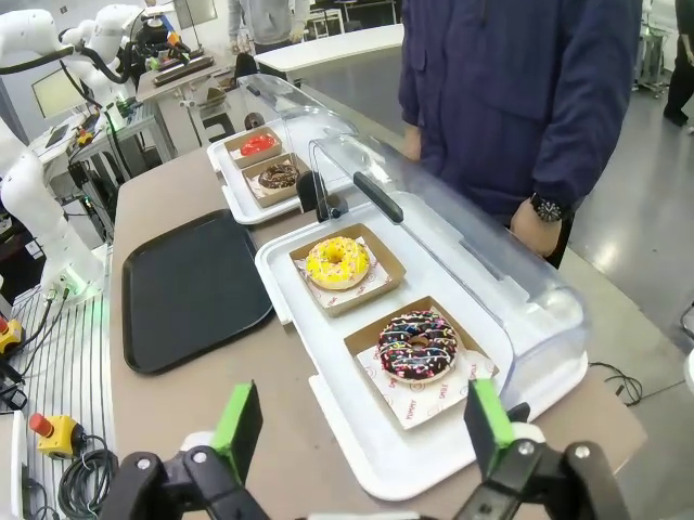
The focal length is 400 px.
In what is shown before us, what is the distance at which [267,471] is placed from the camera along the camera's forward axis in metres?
0.402

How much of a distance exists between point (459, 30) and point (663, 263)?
1.651 meters

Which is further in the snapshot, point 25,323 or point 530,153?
point 25,323

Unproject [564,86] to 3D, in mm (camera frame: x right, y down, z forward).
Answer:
(300, -250, 431)

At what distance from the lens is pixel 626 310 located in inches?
52.63

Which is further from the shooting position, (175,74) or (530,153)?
(175,74)

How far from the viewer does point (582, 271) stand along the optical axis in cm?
154.8

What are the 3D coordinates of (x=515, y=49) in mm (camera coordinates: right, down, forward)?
(249, -318, 464)

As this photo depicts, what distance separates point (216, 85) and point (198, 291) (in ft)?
5.335

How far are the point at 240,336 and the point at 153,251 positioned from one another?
40.0 centimetres

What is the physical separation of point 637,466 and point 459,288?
42.18 inches

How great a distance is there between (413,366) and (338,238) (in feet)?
0.811

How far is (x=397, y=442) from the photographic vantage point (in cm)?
39.1

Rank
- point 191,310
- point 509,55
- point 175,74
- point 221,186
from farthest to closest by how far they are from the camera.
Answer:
point 175,74 → point 221,186 → point 191,310 → point 509,55

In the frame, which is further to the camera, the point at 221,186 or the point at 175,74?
the point at 175,74

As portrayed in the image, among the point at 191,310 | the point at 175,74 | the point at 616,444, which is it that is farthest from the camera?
the point at 175,74

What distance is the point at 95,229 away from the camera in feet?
5.823

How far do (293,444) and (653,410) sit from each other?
1.324 metres

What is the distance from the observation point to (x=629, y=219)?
5.561 feet

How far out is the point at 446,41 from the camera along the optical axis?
22.00 inches

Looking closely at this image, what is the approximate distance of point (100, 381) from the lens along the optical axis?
76.1cm

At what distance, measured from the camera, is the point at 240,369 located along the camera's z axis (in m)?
0.519

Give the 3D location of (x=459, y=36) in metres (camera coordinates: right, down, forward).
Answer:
(0.186, -0.372, 0.528)
